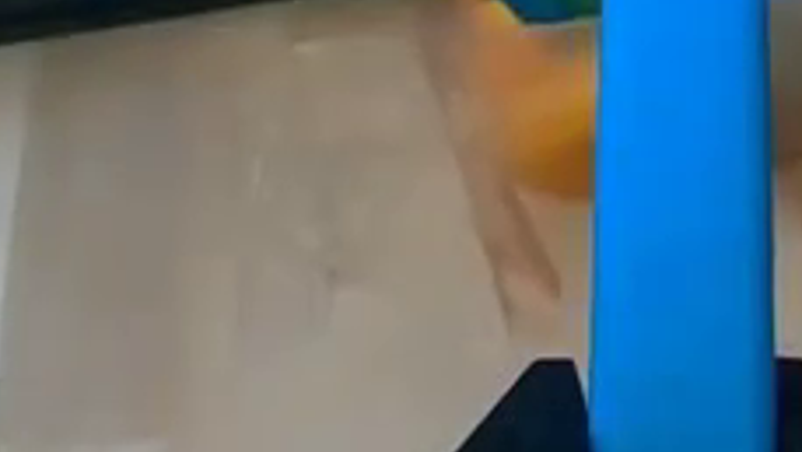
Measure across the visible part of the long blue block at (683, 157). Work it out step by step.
True size: about 1.5 cm
Edge pixels: (597, 157), (768, 157)
Size in the image = 768 - 597 = 171 px
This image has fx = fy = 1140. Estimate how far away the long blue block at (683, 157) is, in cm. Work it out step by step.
Depth = focal length * true size / size in the image = 1140 * 1.5 / 171 = 10.0 cm
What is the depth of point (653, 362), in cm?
9.5
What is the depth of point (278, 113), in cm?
39.3
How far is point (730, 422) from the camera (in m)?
0.091
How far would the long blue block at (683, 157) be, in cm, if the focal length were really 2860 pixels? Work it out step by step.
Depth = focal length * true size / size in the image = 2860 * 1.5 / 171 = 25.1 cm
